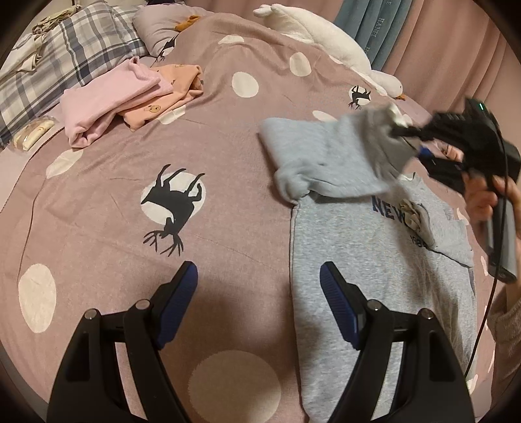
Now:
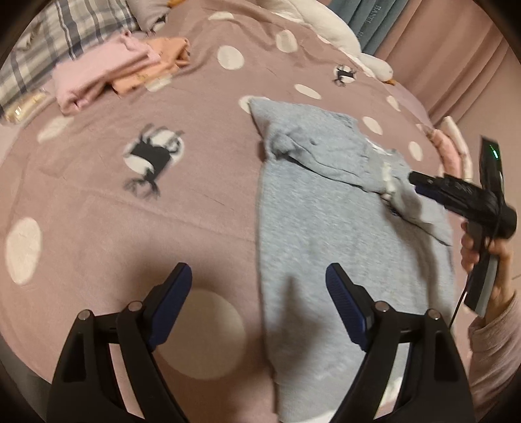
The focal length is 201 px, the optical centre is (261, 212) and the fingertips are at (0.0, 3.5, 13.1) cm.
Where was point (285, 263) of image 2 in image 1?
[320, 318]
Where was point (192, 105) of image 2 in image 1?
[210, 141]
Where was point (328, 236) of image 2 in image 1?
[360, 283]
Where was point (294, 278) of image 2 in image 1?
[327, 331]
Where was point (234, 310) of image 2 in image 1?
[270, 367]
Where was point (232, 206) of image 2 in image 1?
[262, 260]
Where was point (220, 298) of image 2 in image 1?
[255, 357]
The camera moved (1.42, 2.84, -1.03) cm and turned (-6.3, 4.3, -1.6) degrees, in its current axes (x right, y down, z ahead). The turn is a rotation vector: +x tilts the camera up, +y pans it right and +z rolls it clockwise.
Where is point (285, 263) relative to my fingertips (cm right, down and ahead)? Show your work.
Match in image 1: (320, 318)
Lens distortion: too large to triangulate
Estimated depth ≈ 16.5 cm
Right of the camera = (x - centre x) × depth / focal length = (285 - 261) × 16.5 / 201 = 2.0 cm
Down from the camera = (y - centre y) × depth / focal length = (263 - 212) × 16.5 / 201 = 4.2 cm
From the fingertips = (right, down, depth) - fingertips = (2.0, 4.2, 16.5) - (0.0, 3.5, 13.1) = (2.0, 0.7, 3.4) cm
Between the fingers? no
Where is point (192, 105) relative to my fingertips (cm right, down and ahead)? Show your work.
Match in image 1: (210, 141)
Lens distortion: too large to triangulate
Estimated depth ≈ 24.5 cm
Right of the camera ≈ -9.8 cm
Down from the camera ≈ -15.3 cm
From the fingertips = (right, down, depth) - fingertips = (-9.8, -15.3, 24.5) - (0.0, 3.5, 13.1) = (-9.8, -18.8, 11.4) cm
Between the fingers? no
